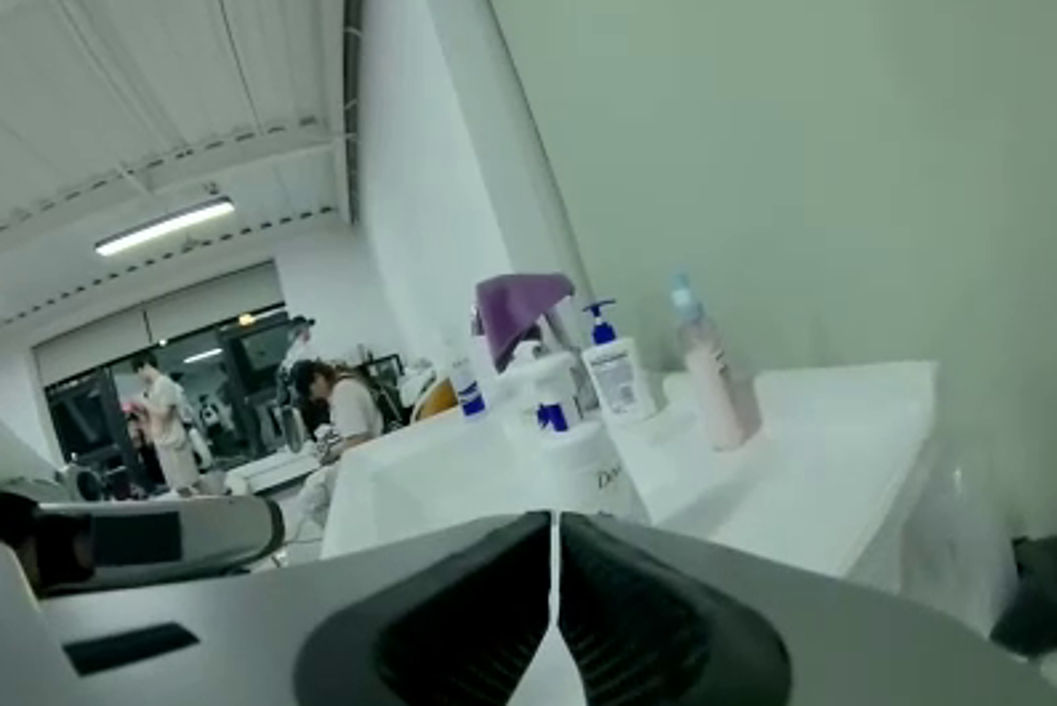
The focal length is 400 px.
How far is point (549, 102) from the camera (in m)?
0.933
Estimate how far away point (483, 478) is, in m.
0.832
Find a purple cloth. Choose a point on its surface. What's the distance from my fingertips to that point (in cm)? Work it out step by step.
Where the fingertips would meet: pixel (539, 505), depth ≈ 10.7 cm
Purple cloth: pixel (512, 299), depth ≈ 64.2 cm
Forward = object depth − fingertip depth = 64.2 − 10.7 = 53.5 cm
Right of the fingertips ≈ -7.6 cm
Down from the fingertips ≈ -7.9 cm
Straight-line distance = √(forward² + right² + down²) = √(53.5² + (-7.6)² + (-7.9)²) = 54.6 cm
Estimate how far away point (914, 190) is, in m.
0.379
